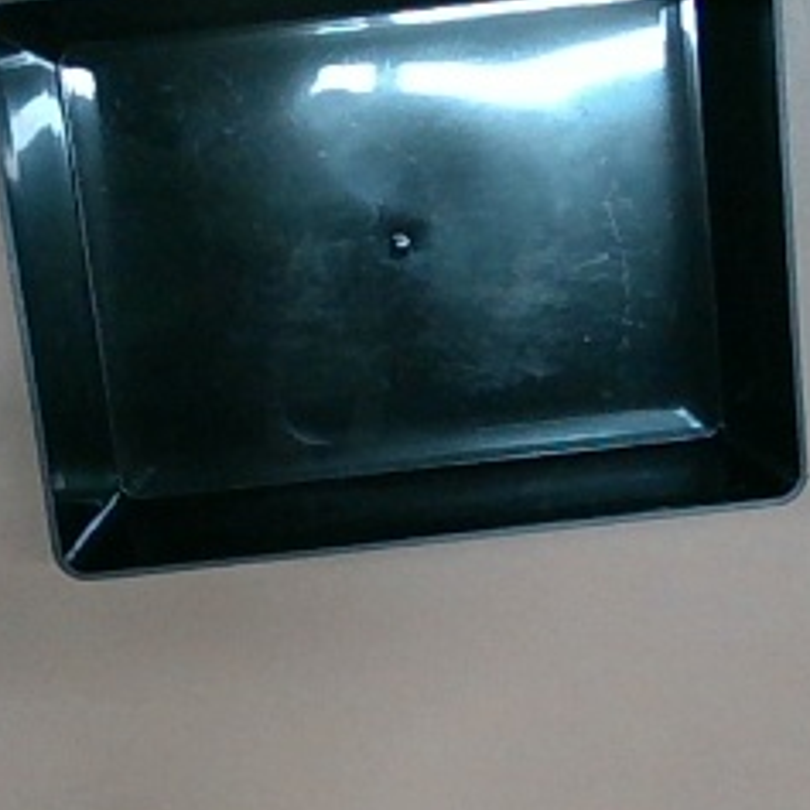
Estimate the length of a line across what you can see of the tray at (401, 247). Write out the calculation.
Physical size ≈ 33.8 cm
Opposite edges: (16, 290), (784, 205)
Apparent size = √((784 − 16)² + (290 − 205)²) = 773 px
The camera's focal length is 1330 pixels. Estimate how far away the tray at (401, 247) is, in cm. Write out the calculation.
Depth = focal length × physical size ÷ apparent size = 1330 × 33.8 ÷ 773 = 58.2 cm
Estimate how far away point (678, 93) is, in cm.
62.7
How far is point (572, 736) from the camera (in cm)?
68.2
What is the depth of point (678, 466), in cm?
62.8
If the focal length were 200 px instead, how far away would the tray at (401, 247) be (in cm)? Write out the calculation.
Depth = focal length × physical size ÷ apparent size = 200 × 33.8 ÷ 773 = 8.7 cm
